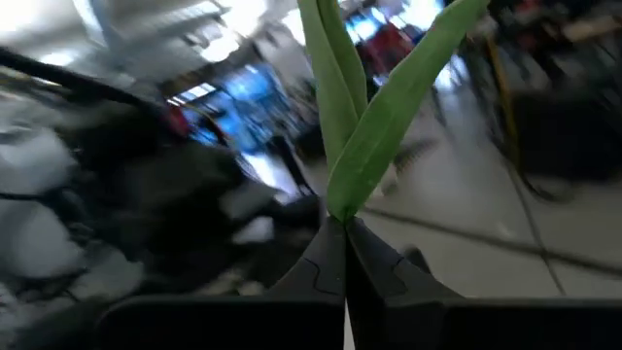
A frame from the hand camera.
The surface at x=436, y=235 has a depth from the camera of seven feet.
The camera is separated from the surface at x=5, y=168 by thirteen feet.
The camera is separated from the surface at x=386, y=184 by eleven feet.
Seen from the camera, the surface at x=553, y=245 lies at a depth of five feet.
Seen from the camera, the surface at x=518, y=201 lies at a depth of seven feet.
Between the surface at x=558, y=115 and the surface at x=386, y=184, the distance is five feet.
